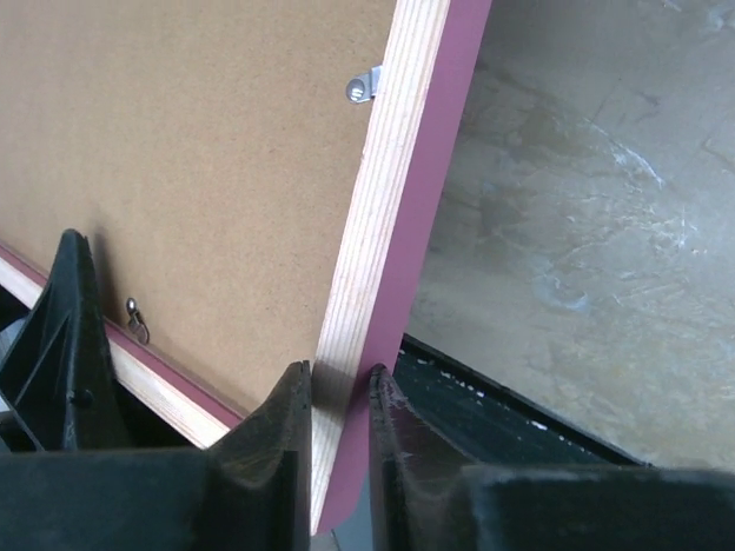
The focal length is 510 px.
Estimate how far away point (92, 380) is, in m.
0.204
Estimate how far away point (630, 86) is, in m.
0.223
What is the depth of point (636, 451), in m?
0.307
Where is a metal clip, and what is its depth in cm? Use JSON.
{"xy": [137, 326], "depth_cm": 22.2}
